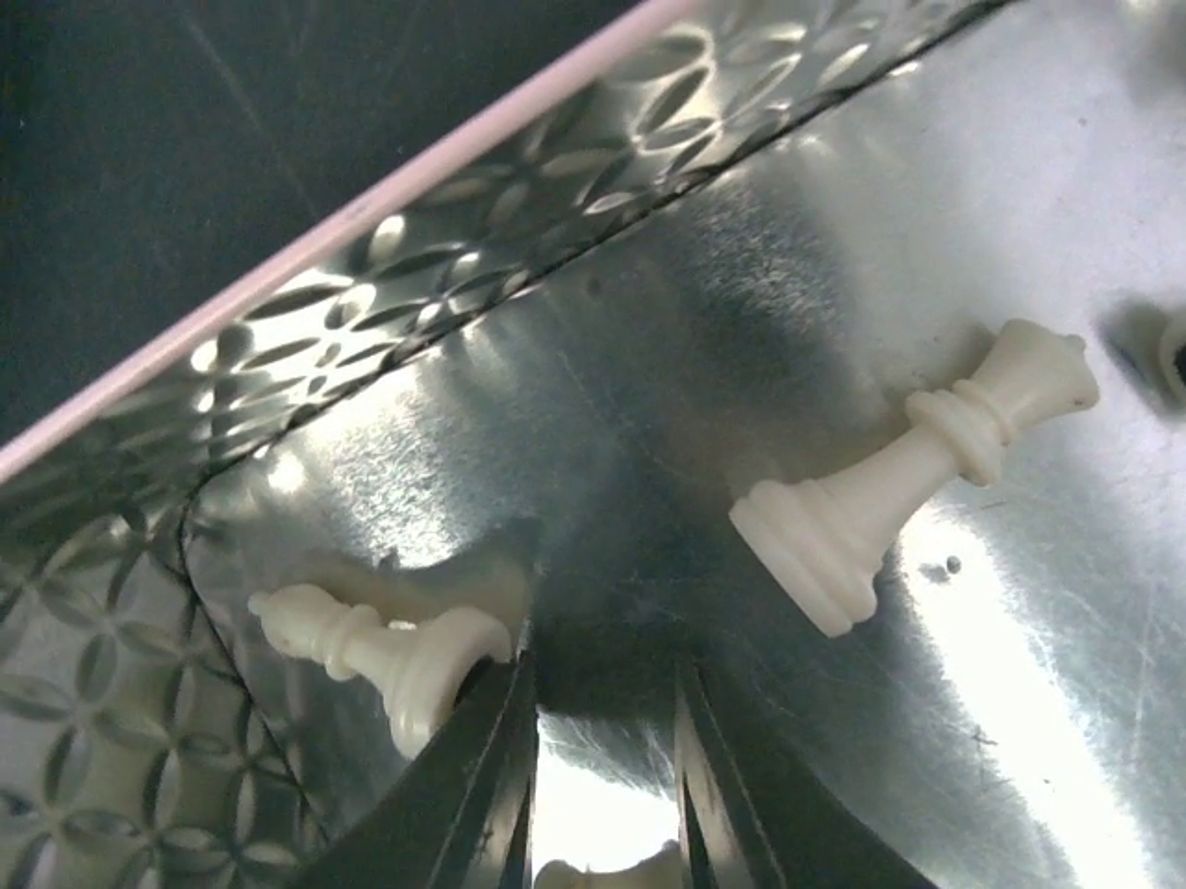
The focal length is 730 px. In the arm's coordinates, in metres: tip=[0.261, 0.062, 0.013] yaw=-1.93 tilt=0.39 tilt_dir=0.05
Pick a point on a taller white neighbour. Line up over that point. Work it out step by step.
Taller white neighbour: at (821, 536)
Spot straight below the gripper: (612, 683)
Offset right in the picture ~ 0.026 m
Offset up in the picture ~ 0.024 m
Picture right, in the arm's axes = (cos(yaw), sin(yaw)) = (cos(-1.93), sin(-1.93)) = (-0.352, -0.936)
Picture up, in the arm's axes = (-sin(yaw), cos(yaw)) = (0.936, -0.352)
Move = offset right * picture right + offset up * picture up = 0.026 * (-0.352, -0.936) + 0.024 * (0.936, -0.352) = (0.013, -0.033) m
New position = tip + move = (0.261, 0.062) + (0.013, -0.033) = (0.274, 0.029) m
Length of the move = sqrt(0.013**2 + (-0.033)**2) = 0.035 m
Lined up already (within 0.02 m)? 0.035 >= 0.02, so no
